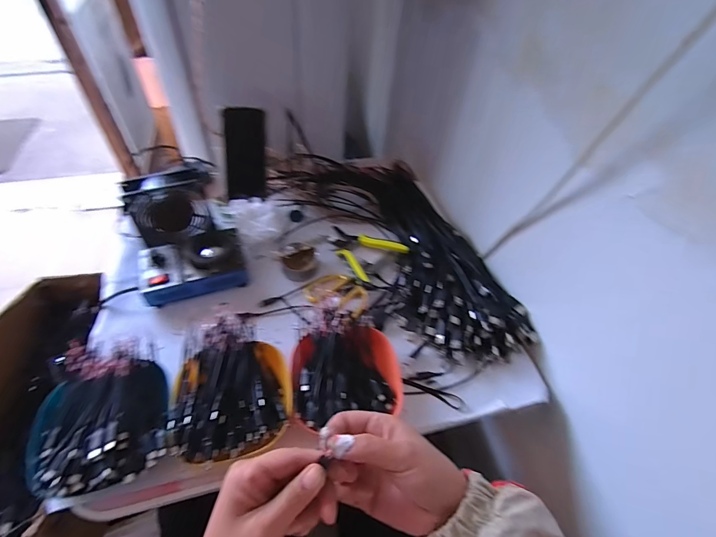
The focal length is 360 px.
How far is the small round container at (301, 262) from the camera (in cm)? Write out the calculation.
Edge pixels: (299, 243), (299, 282)
Physical span across the view ~ 6.5 cm
Apparent span = 282 - 243 = 39 px
Distance = focal length * physical span / apparent span = 360 * 6.5 / 39 = 60.0 cm
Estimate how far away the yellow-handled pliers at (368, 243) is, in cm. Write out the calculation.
Edge pixels: (334, 229), (409, 249)
Physical span across the view ~ 13.4 cm
Apparent span = sqrt((409 - 334)**2 + (249 - 229)**2) = 78 px
Distance = focal length * physical span / apparent span = 360 * 13.4 / 78 = 61.8 cm
